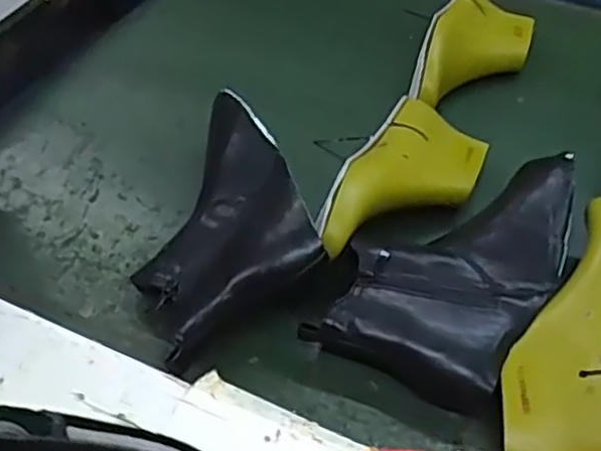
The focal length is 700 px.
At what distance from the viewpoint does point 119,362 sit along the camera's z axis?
0.517 meters

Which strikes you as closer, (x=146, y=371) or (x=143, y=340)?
(x=146, y=371)

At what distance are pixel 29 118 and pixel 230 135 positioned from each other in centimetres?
26.9

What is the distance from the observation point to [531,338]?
1.788ft

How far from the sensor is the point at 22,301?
0.592 metres

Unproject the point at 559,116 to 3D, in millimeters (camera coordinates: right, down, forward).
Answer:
(292, -123, 798)

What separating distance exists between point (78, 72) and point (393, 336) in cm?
52.1

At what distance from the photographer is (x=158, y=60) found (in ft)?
2.805

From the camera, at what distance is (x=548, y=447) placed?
501 millimetres

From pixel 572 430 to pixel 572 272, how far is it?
0.137 metres

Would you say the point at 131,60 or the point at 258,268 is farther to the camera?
the point at 131,60

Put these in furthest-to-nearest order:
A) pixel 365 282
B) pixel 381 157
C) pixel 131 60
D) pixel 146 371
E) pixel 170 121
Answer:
pixel 131 60 > pixel 170 121 > pixel 381 157 > pixel 365 282 > pixel 146 371

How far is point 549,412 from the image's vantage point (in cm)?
50.9

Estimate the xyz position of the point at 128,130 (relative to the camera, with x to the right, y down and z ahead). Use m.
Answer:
(-0.186, -0.103, 0.761)

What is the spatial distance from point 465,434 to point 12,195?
475 millimetres

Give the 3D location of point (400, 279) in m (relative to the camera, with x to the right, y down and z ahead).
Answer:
(0.080, 0.043, 0.567)

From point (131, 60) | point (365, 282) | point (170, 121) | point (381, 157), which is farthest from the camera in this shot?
point (131, 60)

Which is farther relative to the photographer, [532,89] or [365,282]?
[532,89]

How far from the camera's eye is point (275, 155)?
608 millimetres

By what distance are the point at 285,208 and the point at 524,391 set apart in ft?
0.761

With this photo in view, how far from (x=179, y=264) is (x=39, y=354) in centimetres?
13.0

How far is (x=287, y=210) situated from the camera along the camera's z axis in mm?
579

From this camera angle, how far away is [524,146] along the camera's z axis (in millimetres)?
755
